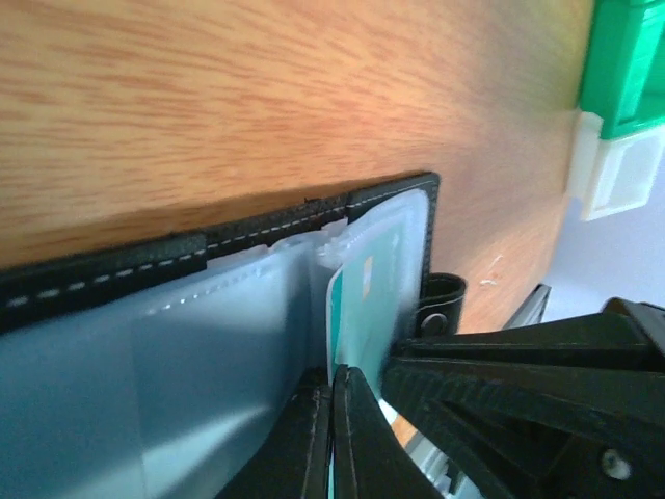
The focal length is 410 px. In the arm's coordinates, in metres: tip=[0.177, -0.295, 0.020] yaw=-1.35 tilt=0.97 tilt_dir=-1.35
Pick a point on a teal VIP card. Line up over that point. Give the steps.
Teal VIP card: pixel (364, 290)
Going straight down, the gripper lands at: (287, 366)
Gap right in the picture ≈ 0.020 m
Gap up in the picture ≈ 0.016 m
Picture right, in the arm's axes = (cos(yaw), sin(yaw)) = (cos(-1.35), sin(-1.35)) = (0.219, -0.976)
Picture up, in the arm's axes = (-sin(yaw), cos(yaw)) = (0.976, 0.219)
Move = gap right × picture right + gap up × picture up = 0.020 × (0.219, -0.976) + 0.016 × (0.976, 0.219) = (0.020, -0.016) m
Goal = tip + move = (0.177, -0.295) + (0.020, -0.016) = (0.197, -0.311) m
Length of the move = √(0.020² + (-0.016)²) = 0.026 m
Lined up already (within 0.02 m)? 0.026 ≥ 0.02, so no
